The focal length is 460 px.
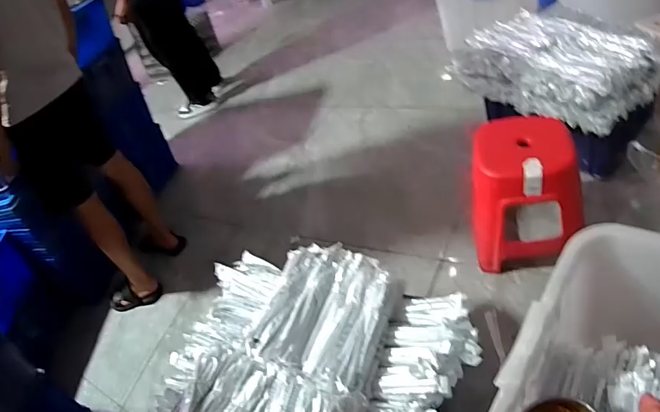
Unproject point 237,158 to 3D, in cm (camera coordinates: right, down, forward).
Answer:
(-41.2, -20.5, 198.3)

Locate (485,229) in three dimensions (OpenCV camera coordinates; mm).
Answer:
(389, 61, 1112)

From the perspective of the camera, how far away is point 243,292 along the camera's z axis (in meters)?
1.038

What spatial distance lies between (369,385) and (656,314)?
0.567m

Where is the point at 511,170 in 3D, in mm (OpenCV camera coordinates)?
(416, -84, 1001)

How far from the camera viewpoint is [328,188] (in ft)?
5.327

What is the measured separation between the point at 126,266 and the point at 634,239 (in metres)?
1.550

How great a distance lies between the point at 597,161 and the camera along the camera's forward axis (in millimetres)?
1251

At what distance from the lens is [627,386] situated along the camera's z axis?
1.843 ft

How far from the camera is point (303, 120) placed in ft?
6.834

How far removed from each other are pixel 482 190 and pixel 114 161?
121.4 cm

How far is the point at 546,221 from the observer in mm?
1255

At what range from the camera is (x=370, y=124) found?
1.896 meters

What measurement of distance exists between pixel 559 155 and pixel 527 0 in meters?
1.240

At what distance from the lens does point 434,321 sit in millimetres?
832

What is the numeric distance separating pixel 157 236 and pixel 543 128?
1.384 meters

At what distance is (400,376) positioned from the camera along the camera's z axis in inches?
30.13

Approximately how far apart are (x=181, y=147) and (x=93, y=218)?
914 millimetres
